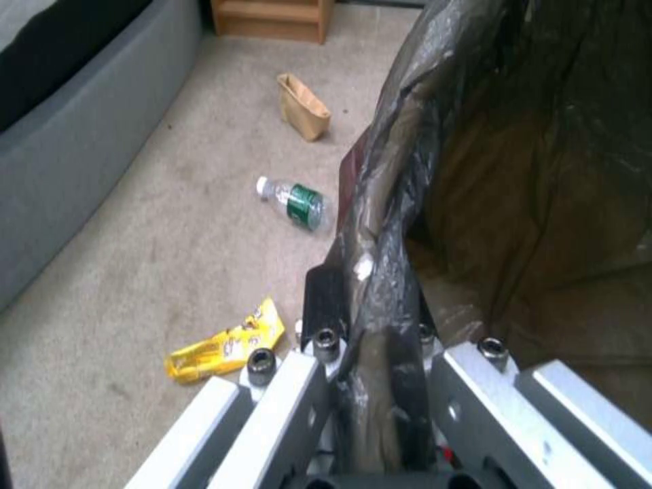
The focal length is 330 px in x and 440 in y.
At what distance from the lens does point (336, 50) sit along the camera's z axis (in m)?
1.134

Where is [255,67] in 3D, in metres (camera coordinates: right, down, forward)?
(-0.226, -0.430, 1.058)

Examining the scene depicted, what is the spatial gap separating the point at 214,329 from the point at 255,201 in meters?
0.253

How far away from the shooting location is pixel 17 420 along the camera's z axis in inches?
19.42

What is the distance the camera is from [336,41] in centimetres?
117.2

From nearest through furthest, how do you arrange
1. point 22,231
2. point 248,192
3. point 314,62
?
point 22,231, point 248,192, point 314,62

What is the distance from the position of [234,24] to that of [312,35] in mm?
288

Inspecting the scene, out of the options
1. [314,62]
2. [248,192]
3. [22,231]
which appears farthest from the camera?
[314,62]

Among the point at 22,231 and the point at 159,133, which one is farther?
the point at 159,133

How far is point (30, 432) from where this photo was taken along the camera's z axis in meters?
0.485

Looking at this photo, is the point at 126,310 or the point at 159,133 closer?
the point at 126,310

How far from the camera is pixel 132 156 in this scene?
0.772 m

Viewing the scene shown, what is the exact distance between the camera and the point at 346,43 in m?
1.167

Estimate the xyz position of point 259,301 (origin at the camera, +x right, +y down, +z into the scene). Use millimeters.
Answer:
(-121, 76, 610)

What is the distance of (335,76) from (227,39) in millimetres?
422

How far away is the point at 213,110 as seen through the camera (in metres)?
0.927

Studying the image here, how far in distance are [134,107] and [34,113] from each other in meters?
0.222

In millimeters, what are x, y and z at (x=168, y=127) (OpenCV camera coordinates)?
(-420, -238, 879)

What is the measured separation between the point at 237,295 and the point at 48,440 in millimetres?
315

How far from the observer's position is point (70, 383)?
20.61 inches

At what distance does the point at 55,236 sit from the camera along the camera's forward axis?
62.8 centimetres

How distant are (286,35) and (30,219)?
0.944m

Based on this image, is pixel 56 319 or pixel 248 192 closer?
pixel 56 319
